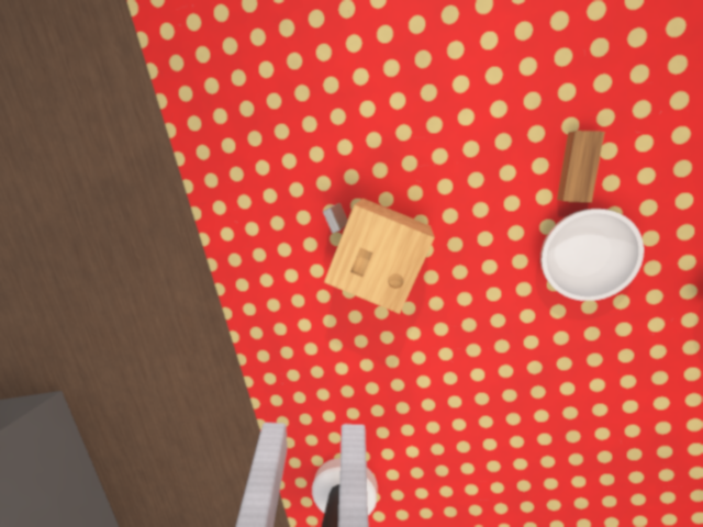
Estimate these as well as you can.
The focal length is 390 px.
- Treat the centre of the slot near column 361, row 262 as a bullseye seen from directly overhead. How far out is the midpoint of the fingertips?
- roughly 1.7 centimetres
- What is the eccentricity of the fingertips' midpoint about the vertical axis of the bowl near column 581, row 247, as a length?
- roughly 22.2 centimetres
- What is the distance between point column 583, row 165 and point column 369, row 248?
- roughly 23.5 centimetres
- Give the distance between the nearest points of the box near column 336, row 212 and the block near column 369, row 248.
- roughly 0.5 centimetres
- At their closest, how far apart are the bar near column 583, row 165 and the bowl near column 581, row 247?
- roughly 0.8 centimetres
